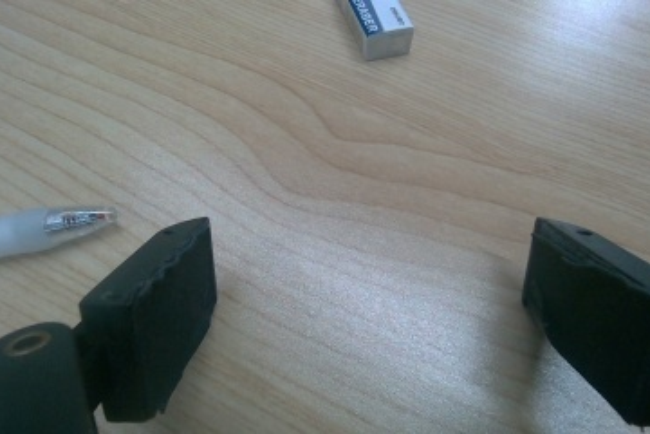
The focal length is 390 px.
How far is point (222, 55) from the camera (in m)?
0.15
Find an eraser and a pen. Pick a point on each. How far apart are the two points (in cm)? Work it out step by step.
Eraser: pixel (378, 22), depth: about 13.9 cm
Pen: pixel (26, 232), depth: about 10.4 cm
Difference in the image plane: about 12.2 cm
Depth difference = 13.9 - 10.4 = 3.5 cm
Straight-line distance = sqrt(difference in the image plane^2 + depth difference^2) = sqrt(12.2^2 + 3.5^2) = 12.7 cm
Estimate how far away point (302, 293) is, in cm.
10.4
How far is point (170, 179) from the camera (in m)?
0.12
